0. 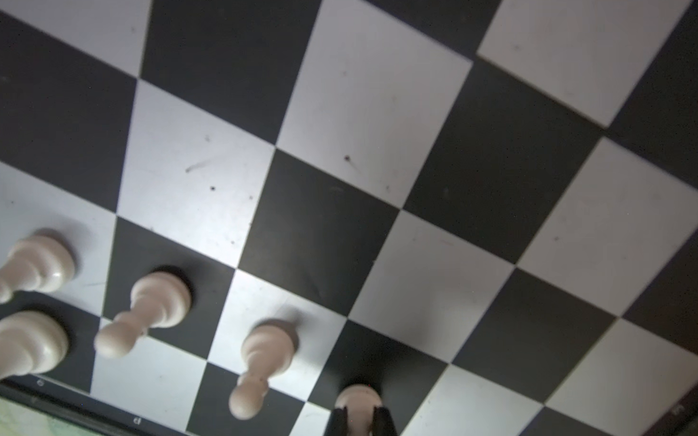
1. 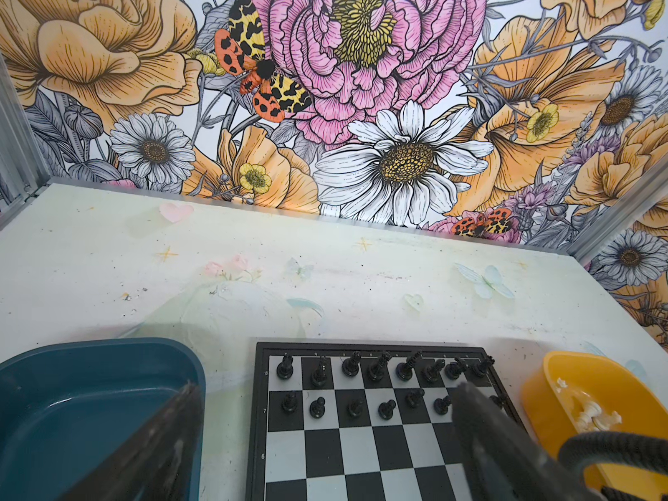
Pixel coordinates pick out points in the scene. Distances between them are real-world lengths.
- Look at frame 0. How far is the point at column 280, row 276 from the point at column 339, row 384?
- 4.0 cm.
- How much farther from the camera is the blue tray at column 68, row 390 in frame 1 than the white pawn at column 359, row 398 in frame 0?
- 16.1 cm.
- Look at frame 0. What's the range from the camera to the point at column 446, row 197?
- 8.3 cm.
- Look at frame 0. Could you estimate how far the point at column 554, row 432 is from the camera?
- 10.1 cm.
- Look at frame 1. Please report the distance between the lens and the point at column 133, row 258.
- 38.9 cm.
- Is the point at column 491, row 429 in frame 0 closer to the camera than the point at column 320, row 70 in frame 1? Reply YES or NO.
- YES.
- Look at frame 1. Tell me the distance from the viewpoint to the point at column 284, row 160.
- 51.0 cm.
